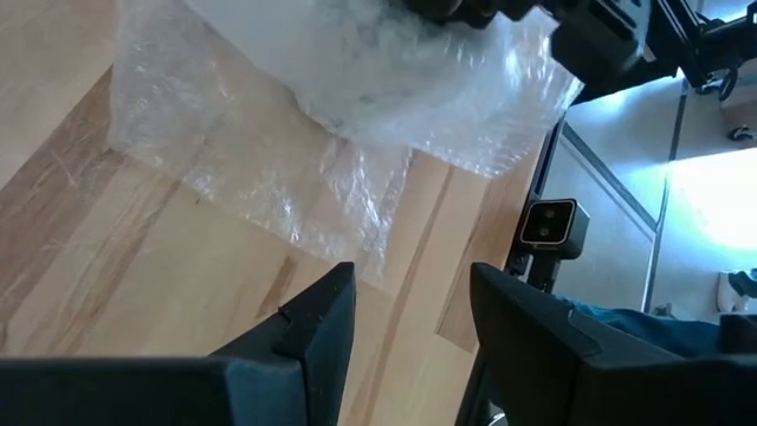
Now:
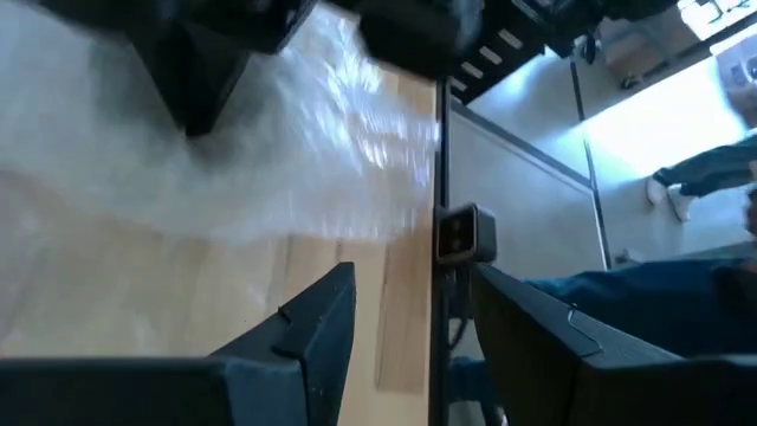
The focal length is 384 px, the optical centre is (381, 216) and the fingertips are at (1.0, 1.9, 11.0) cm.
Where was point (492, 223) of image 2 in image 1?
[586, 222]
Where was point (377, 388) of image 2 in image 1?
[437, 334]
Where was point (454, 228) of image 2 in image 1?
[546, 216]
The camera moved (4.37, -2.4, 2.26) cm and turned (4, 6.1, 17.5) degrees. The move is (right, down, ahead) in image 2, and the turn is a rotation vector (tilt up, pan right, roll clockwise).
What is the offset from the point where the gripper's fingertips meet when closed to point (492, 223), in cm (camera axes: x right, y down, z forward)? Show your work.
In image 1: (586, 222)
Lens distortion: small
With the camera's turn undone = (586, 222) rotated by (-4, -6.1, -17.5) degrees = (533, 195)
Shift in x = 533 − 492 = 41 px
Pixels from centre = 533 − 381 = 152 px
Depth = (focal length × move right − pixels from centre × move ahead) ÷ shift = (384 × 4.37 − 152 × 2.26) ÷ 41 = (1678.08 − 343.52) ÷ 41 = 1334.56 ÷ 41 = 32.6 cm
Right of the camera = (x − centre x) × depth ÷ focal length = (492 − 381) × 32.6 ÷ 384 = 9.4 cm
Down from the camera = (y − centre y) × depth ÷ focal length = (223 − 216) × 32.6 ÷ 384 = 0.6 cm
From the fingertips = (right, down, depth) − fingertips = (9.4, 0.6, 32.6) − (1.0, 1.9, 11.0) = (8.4, -1.3, 21.6) cm
Would the fingertips close on that exact spot? no
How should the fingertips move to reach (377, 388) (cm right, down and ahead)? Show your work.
In image 1: (437, 334)
Lens distortion: small
With the camera's turn undone = (437, 334) rotated by (-4, -6.1, -17.5) degrees = (434, 345)
Shift in x = 434 − 377 = 57 px
Pixels from centre = 434 − 381 = 53 px
Depth = (focal length × move right − pixels from centre × move ahead) ÷ shift = (384 × 4.37 − 53 × 2.26) ÷ 57 = (1678.08 − 119.78) ÷ 57 = 1558.3 ÷ 57 = 27.3 cm
Right of the camera = (x − centre x) × depth ÷ focal length = (377 − 381) × 27.3 ÷ 384 = -0.3 cm
Down from the camera = (y − centre y) × depth ÷ focal length = (388 − 216) × 27.3 ÷ 384 = 12.2 cm
From the fingertips = (right, down, depth) − fingertips = (-0.3, 12.2, 27.3) − (1.0, 1.9, 11.0) = (-1.3, 10.3, 16.3) cm
Would the fingertips close on that exact spot? no
